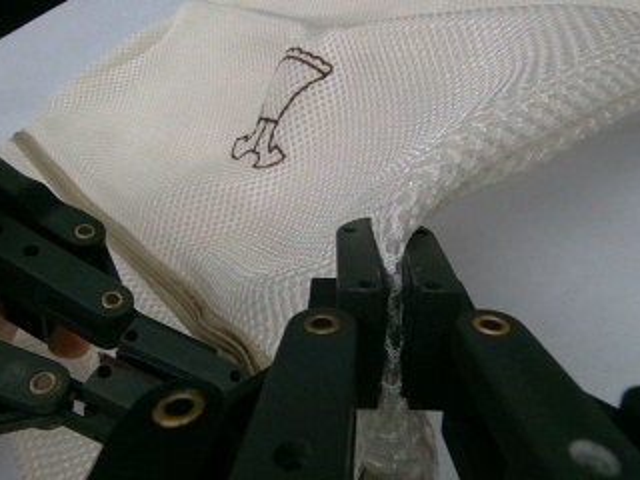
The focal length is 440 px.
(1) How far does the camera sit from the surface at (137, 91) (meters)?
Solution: About 0.326 m.
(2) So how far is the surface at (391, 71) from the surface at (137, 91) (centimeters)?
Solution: About 19.8 cm.
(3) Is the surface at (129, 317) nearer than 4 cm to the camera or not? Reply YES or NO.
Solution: NO.
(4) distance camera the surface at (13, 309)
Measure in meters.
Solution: About 0.125 m.
